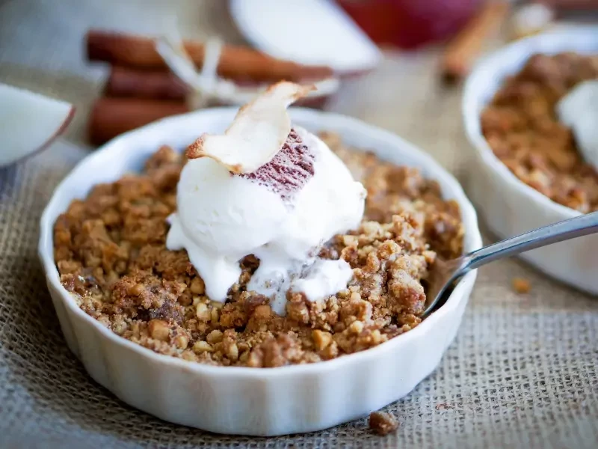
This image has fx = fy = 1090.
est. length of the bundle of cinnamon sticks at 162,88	0.081m
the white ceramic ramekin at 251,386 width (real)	0.105m
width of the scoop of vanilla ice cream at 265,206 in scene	0.052m
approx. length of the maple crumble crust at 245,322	0.108m
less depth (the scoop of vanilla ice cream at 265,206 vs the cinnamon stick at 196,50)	the scoop of vanilla ice cream
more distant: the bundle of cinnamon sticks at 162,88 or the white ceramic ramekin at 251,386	the bundle of cinnamon sticks
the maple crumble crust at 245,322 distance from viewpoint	0.284m
